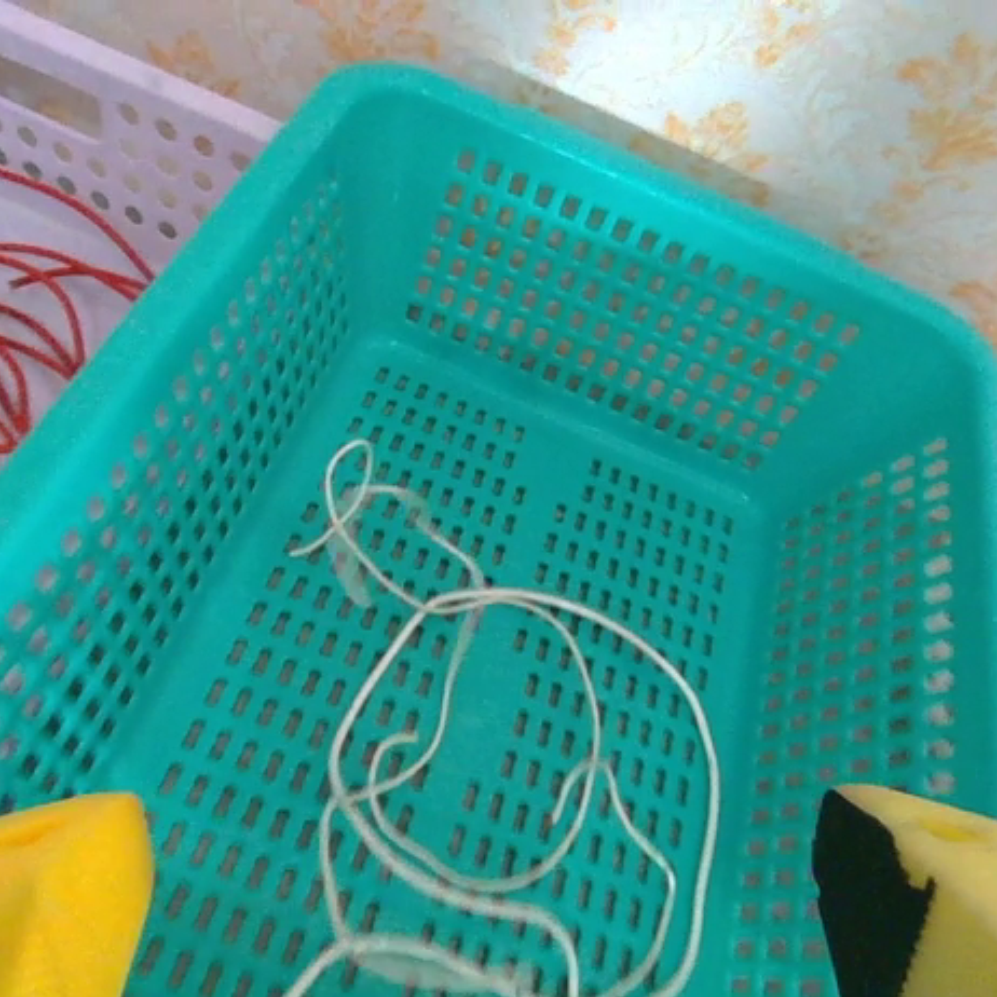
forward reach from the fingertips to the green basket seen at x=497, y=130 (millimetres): 263
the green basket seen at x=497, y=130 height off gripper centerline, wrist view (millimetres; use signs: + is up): 66
